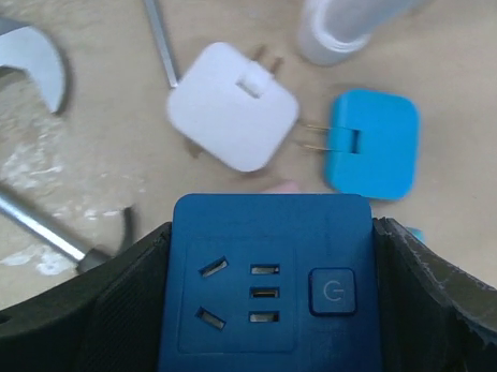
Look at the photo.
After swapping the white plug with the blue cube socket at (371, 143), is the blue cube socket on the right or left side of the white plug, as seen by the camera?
left
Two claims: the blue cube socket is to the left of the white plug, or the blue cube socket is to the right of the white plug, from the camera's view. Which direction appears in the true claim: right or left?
right
